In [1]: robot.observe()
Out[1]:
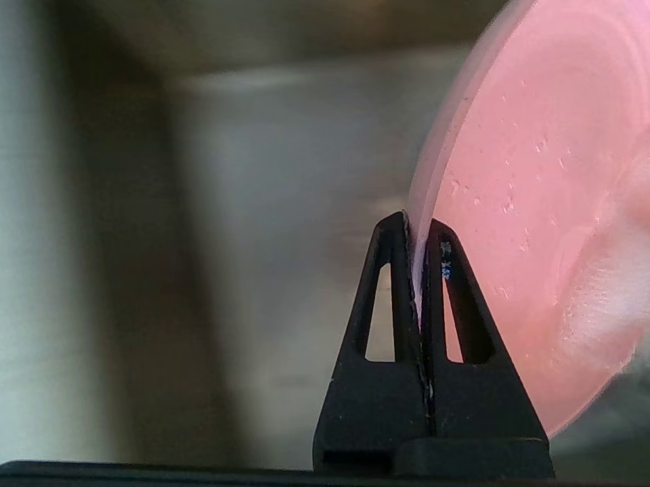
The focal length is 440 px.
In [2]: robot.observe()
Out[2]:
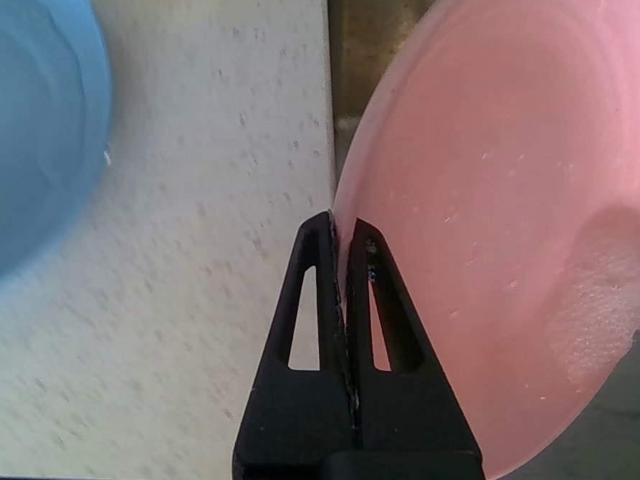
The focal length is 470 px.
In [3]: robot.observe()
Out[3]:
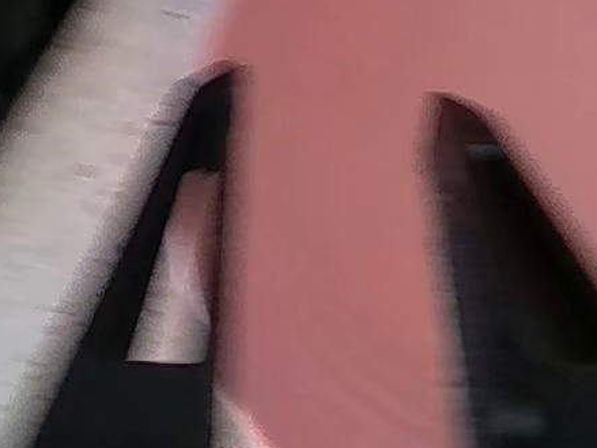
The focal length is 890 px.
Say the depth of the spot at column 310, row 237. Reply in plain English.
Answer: Measured from the camera, the spot at column 310, row 237 is 0.201 meters away.
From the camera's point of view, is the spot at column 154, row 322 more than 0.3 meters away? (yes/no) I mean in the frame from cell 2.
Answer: no
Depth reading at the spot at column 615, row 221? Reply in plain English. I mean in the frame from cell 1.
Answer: The z-distance from the camera to the spot at column 615, row 221 is 0.203 meters.
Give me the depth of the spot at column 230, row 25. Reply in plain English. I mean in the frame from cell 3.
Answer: From the lens, the spot at column 230, row 25 is about 0.188 meters away.
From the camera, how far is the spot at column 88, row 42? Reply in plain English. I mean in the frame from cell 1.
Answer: The camera sees the spot at column 88, row 42 at a depth of 0.228 meters.
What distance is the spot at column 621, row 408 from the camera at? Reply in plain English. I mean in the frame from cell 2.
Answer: The spot at column 621, row 408 has a depth from the camera of 0.452 meters.
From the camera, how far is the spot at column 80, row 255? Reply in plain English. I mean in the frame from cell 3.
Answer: The camera sees the spot at column 80, row 255 at a depth of 0.210 meters.
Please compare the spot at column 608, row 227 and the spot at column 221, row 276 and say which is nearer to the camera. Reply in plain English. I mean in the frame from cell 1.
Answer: Of the spot at column 608, row 227 and the spot at column 221, row 276, the shallower in depth is the spot at column 608, row 227.
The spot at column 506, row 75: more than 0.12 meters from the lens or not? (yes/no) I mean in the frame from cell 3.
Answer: yes
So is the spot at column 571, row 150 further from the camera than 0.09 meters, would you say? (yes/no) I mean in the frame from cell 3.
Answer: yes
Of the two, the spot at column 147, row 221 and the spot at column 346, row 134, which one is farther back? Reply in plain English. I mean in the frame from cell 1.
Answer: Of the two, the spot at column 147, row 221 and the spot at column 346, row 134, the farther is the spot at column 346, row 134.
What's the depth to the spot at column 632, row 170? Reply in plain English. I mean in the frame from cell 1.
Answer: The picture puts the spot at column 632, row 170 at a depth of 0.199 meters.
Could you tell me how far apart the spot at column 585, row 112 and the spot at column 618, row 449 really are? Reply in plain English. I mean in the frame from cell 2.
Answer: Measured point to point, the spot at column 585, row 112 and the spot at column 618, row 449 are 0.385 meters apart.
